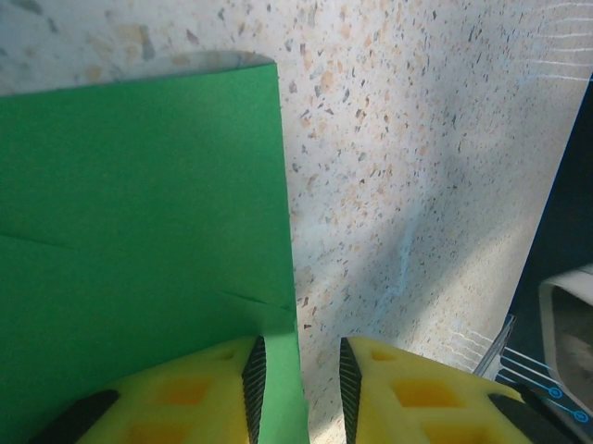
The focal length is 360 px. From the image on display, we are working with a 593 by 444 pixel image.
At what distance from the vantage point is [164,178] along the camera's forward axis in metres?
0.061

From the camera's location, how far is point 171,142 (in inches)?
2.37

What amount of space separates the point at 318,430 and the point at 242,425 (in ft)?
0.305

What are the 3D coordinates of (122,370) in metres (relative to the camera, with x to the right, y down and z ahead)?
(-0.033, 0.028, 0.068)

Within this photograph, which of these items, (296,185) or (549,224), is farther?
(549,224)

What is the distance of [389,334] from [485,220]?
0.127m

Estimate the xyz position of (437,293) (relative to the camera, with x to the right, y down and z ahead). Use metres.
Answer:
(0.084, 0.043, 0.212)

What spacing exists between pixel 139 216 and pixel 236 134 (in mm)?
23

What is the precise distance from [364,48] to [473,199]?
0.484 feet

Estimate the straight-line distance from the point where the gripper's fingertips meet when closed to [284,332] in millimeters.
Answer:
9

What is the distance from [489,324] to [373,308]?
1.114 feet

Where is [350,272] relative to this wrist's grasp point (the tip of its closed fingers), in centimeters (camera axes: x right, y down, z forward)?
(1.7, -1.7, 3.1)

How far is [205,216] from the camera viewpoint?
2.75 inches

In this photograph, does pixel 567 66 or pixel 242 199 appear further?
pixel 567 66

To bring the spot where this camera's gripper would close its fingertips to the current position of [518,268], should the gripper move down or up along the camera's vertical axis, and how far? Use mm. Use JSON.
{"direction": "down", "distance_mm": 26}

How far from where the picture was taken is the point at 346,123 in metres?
0.096

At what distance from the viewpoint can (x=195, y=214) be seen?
0.068 metres

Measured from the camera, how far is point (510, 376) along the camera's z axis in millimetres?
612

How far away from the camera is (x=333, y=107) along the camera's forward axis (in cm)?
9.1

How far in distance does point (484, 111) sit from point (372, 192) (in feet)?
0.326

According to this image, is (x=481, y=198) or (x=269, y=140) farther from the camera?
(x=481, y=198)

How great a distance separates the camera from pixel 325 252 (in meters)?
0.108

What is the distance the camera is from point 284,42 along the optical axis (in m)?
0.073

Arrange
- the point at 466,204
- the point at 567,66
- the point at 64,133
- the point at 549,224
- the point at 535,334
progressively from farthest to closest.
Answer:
the point at 535,334, the point at 549,224, the point at 567,66, the point at 466,204, the point at 64,133

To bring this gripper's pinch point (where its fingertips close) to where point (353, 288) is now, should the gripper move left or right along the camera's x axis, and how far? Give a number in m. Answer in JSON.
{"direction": "right", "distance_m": 0.019}

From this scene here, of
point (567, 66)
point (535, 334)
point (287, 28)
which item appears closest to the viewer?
point (287, 28)

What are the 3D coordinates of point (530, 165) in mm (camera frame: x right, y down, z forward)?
(200, -48, 305)
